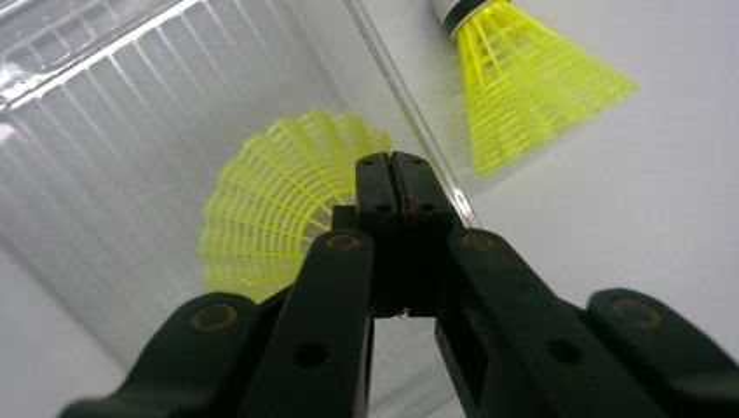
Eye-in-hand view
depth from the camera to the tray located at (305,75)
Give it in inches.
6.2 inches
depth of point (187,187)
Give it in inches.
6.2 inches
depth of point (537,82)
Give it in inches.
5.1 inches
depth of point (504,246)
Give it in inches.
3.1 inches
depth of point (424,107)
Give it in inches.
6.7 inches
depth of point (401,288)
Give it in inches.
3.6 inches
